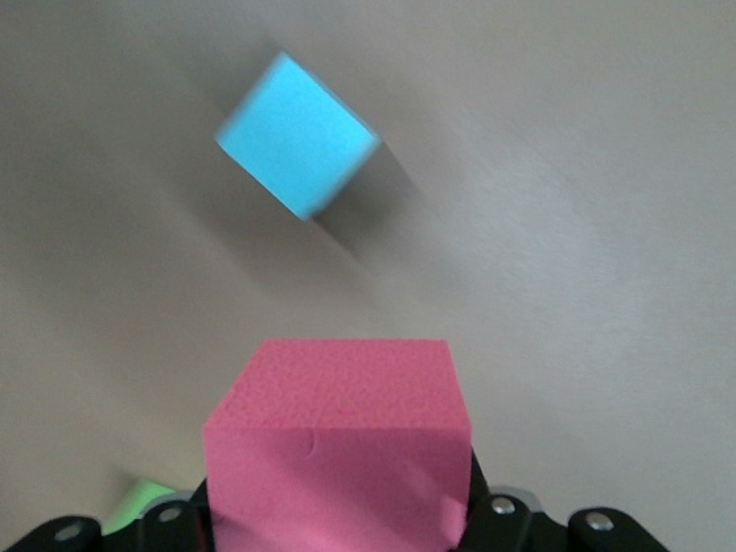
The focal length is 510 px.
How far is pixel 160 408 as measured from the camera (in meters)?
0.38

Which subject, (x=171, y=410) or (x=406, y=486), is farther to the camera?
(x=171, y=410)

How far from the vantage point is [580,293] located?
32.9cm

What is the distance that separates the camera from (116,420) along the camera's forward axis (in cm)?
38.4

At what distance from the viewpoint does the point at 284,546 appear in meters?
0.11

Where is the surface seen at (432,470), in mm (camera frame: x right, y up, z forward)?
(14, -41, 107)

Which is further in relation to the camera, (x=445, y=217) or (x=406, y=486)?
(x=445, y=217)

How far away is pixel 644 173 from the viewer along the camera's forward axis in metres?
0.31

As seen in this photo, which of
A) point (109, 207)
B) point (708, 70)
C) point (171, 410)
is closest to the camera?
point (708, 70)

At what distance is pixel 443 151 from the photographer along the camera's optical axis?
0.32m

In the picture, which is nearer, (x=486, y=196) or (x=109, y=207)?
(x=486, y=196)

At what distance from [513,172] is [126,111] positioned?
0.25 metres

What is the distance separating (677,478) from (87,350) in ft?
1.41

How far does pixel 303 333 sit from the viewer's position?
0.35m

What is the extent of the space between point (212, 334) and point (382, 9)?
239 mm

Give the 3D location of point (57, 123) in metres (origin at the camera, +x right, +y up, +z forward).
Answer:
(-0.202, 0.099, 0.335)

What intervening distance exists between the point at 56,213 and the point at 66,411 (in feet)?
0.49

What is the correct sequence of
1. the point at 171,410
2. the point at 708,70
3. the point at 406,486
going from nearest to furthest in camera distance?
1. the point at 406,486
2. the point at 708,70
3. the point at 171,410

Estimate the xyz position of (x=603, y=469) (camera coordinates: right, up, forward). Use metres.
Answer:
(0.167, -0.138, 0.358)

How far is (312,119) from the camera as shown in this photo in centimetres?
26.1

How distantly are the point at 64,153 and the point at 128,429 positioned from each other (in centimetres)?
20.2

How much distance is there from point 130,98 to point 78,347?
0.18 metres

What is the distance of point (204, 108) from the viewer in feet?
1.06
